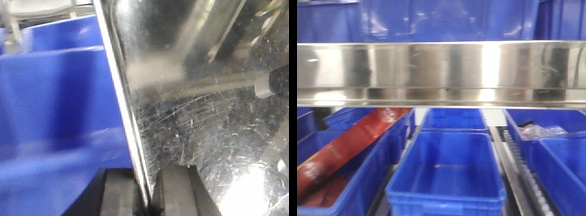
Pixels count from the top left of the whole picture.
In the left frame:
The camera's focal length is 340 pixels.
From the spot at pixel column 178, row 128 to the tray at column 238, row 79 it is 5.7 cm.
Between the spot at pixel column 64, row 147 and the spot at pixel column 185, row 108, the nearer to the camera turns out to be the spot at pixel column 185, row 108.
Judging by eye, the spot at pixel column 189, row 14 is 21.0 cm from the camera.
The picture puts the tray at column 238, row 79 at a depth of 20.2 cm.
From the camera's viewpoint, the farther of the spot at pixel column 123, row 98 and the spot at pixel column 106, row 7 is the spot at pixel column 106, row 7.
